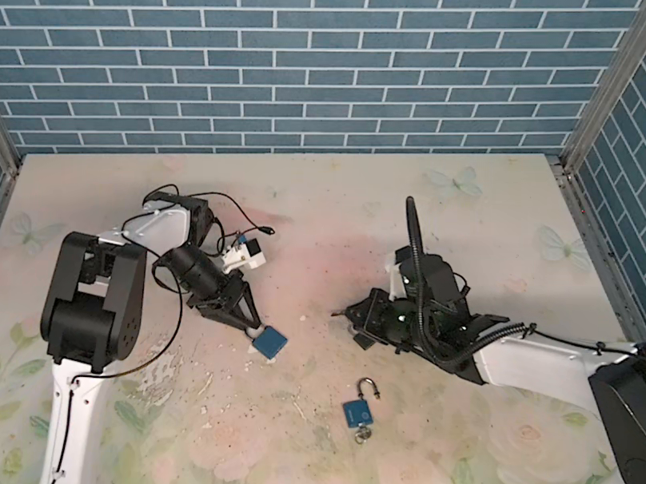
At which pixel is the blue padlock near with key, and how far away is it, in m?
(357, 413), 0.883 m
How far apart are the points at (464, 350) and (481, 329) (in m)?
0.052
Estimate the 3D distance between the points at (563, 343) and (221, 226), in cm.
54.9
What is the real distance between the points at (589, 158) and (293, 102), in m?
0.636
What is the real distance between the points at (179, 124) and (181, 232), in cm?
44.9
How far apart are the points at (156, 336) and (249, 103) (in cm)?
48.5
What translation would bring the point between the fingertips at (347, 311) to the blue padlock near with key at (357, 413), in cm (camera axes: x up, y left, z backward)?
-14.5, -0.9, 5.2
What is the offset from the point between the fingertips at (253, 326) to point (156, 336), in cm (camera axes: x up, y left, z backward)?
-1.8, 16.1, -0.6
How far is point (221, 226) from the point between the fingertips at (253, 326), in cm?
17.3
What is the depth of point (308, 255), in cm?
108.2
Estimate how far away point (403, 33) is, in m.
1.038
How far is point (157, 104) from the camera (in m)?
1.166
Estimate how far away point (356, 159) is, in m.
1.247
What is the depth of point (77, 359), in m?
0.645
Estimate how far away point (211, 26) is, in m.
1.031
